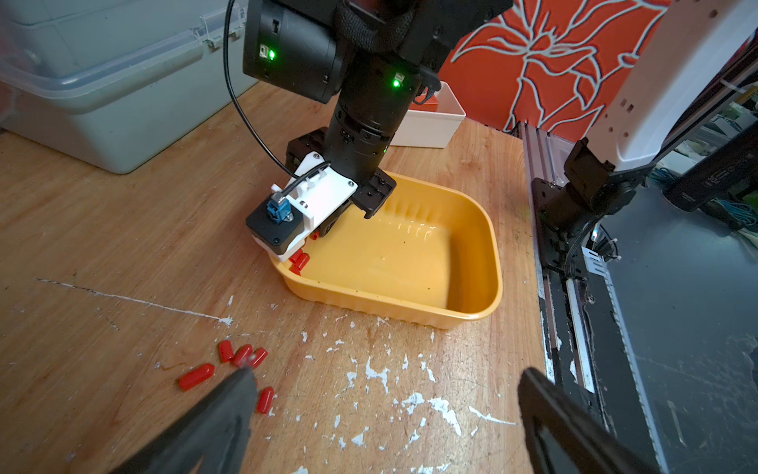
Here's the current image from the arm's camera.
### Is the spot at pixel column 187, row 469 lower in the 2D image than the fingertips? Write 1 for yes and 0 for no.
1.

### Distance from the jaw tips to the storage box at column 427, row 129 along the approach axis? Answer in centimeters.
The remaining forward travel before the fingers are even with the storage box at column 427, row 129 is 43.7 centimeters.

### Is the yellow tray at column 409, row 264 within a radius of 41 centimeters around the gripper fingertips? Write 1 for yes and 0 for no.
1

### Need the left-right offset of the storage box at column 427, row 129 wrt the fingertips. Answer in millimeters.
I need to move sideways to line up with the storage box at column 427, row 129, and the move is 81 millimeters right.

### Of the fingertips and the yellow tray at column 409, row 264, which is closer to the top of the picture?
The yellow tray at column 409, row 264 is closer to the top edge than the fingertips.

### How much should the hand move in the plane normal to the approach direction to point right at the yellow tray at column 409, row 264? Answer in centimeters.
To line the gripper up with the yellow tray at column 409, row 264 in its own frame, it should move 3.5 centimeters right and 10.7 centimeters down.

